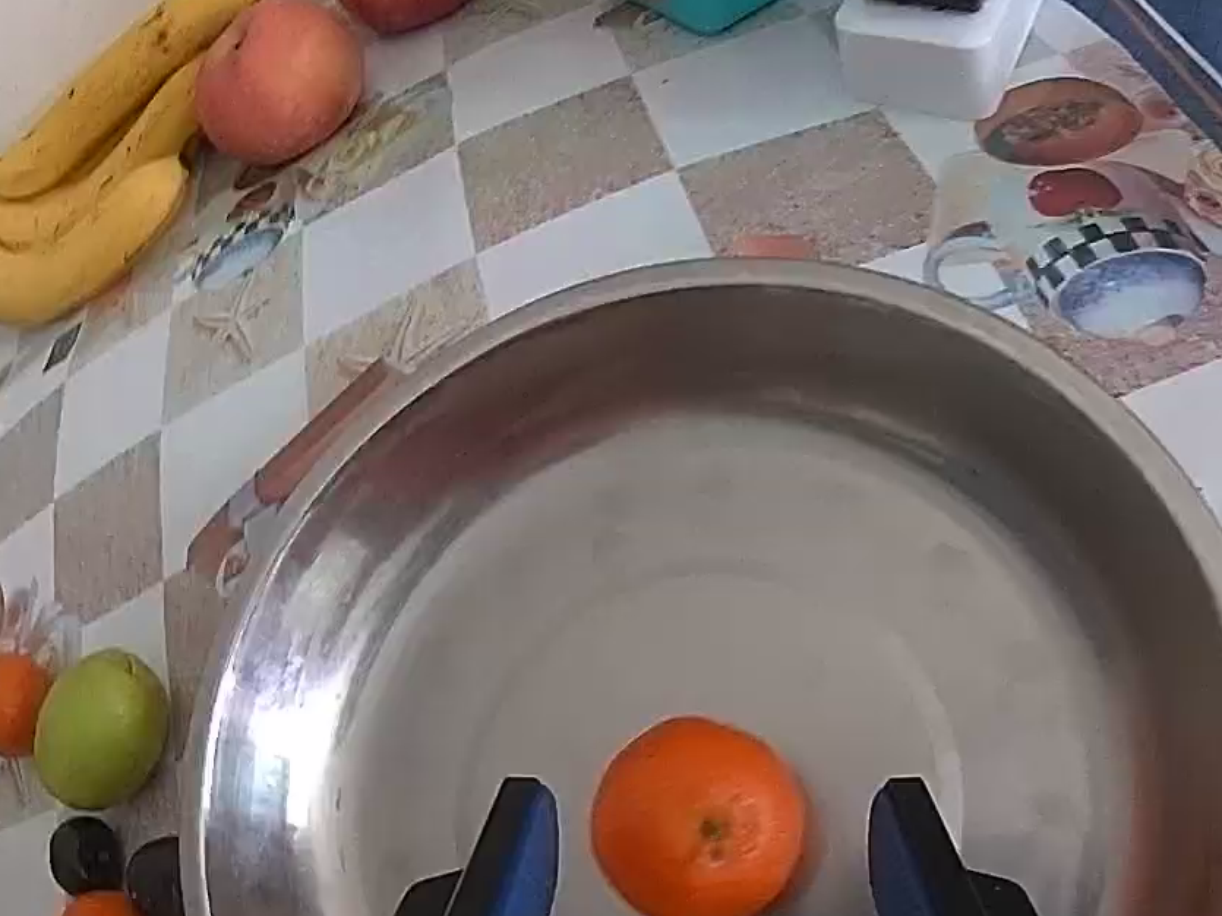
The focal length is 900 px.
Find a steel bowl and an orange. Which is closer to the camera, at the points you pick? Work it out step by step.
Steel bowl: at (795, 501), depth ≈ 20.6 cm
Orange: at (697, 824), depth ≈ 15.6 cm
Compare the depths: 15.6 < 20.6
Closer to the camera: orange
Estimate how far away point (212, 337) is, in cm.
28.8
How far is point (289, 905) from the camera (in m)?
0.190
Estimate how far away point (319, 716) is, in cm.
21.0
